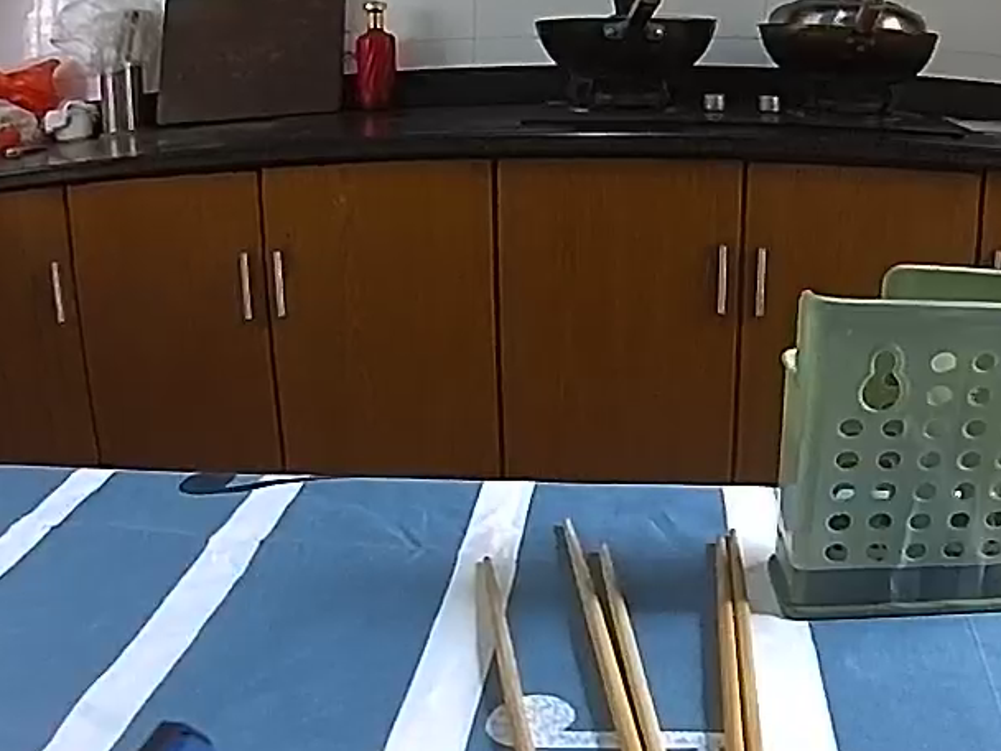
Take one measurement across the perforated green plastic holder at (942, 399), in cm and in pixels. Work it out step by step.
True span: about 15.8 cm
Edges: (931, 611), (951, 267)
Apparent span = sqrt((951 - 931)^2 + (611 - 267)^2) = 345 px
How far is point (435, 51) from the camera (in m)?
1.97
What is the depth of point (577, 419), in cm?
165.0
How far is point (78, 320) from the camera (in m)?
1.57
